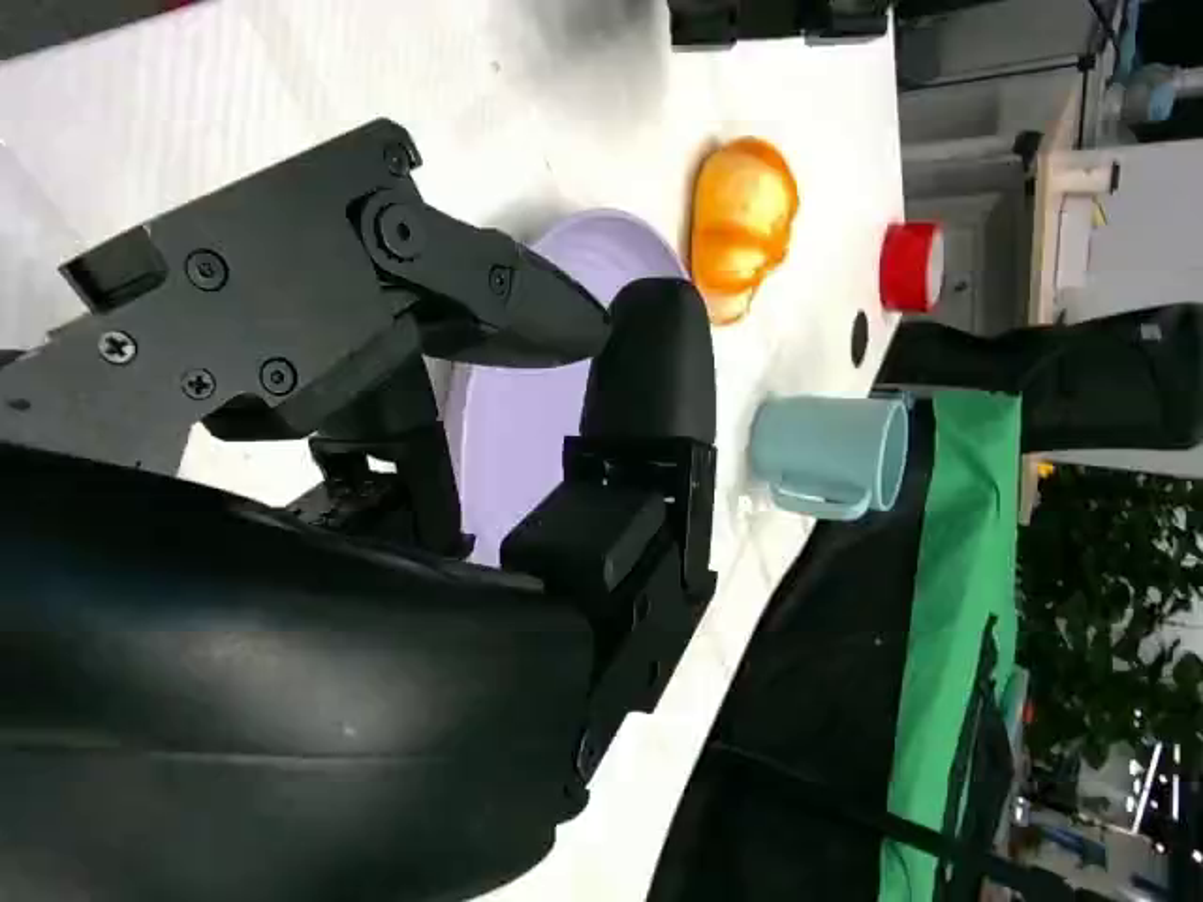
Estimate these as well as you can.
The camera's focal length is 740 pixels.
In three-dimensional space, how far apart are the mug at pixel (831, 453) and the plate at pixel (566, 386), in m? Reply in plain English.
Between the mug and the plate, the distance is 0.238 m.
I'm curious how wide the mug is. Report lengths in m. Reply in plain English.
The real-world width of the mug is close to 0.112 m.
ok so the mug and the plate, which one is further away from the camera in this shot
Reply in plain English.
Looking at the mug and the plate, the one further back is the mug.
